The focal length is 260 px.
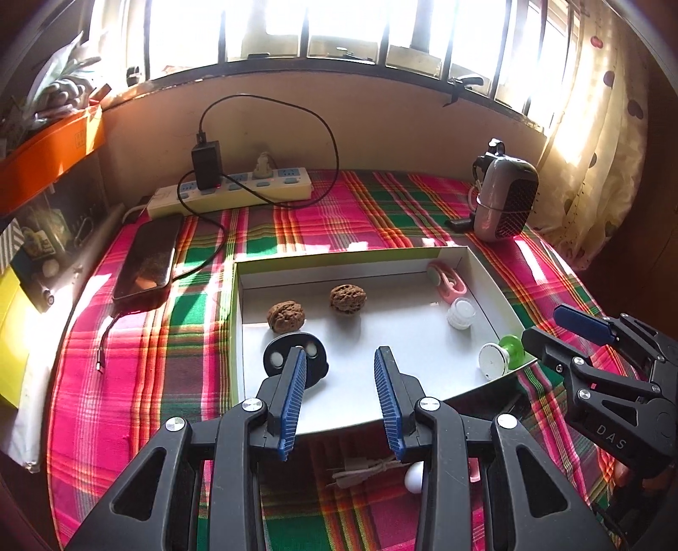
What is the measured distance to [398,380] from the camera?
91 mm

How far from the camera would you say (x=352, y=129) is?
0.42 metres

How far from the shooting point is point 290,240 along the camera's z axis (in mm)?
292

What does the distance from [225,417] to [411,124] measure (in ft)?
1.76

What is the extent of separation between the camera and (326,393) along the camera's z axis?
178 millimetres

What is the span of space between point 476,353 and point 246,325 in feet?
0.68

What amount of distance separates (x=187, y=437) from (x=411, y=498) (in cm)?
15.0

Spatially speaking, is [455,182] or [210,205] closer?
[210,205]

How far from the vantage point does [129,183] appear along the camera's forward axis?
13.79 inches

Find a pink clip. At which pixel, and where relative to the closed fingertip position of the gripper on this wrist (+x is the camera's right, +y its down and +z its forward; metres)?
(445,282), offset (0.106, -0.040, 0.114)

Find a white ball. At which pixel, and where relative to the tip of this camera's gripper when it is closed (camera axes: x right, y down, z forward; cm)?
(413,477), offset (4.6, 8.1, -0.6)

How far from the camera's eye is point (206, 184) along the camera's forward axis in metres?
0.33

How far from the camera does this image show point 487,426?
0.218ft

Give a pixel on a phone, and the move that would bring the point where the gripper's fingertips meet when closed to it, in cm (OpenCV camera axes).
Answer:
[148,259], offset (-21.7, -6.8, 11.0)

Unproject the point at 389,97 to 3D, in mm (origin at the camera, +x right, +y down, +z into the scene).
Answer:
(92, -348, 377)

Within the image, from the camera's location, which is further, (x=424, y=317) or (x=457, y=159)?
(x=457, y=159)

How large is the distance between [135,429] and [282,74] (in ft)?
1.63

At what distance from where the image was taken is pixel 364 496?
12.9cm

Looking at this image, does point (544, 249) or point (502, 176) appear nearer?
point (502, 176)

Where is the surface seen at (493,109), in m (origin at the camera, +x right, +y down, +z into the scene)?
(0.351, -0.405, 0.409)

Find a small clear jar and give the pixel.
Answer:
(461, 313)

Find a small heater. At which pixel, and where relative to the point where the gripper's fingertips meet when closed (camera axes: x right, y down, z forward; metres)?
(504, 199), offset (0.221, -0.152, 0.151)

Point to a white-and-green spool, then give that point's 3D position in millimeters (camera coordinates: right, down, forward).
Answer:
(500, 356), at (129, 55, 175)
